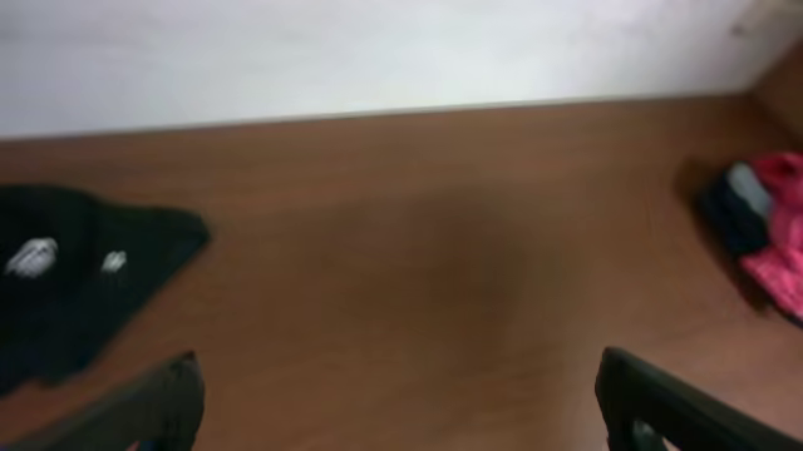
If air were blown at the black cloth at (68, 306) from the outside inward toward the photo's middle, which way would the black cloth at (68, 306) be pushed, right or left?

right

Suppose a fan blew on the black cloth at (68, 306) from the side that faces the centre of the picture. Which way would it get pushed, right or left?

left

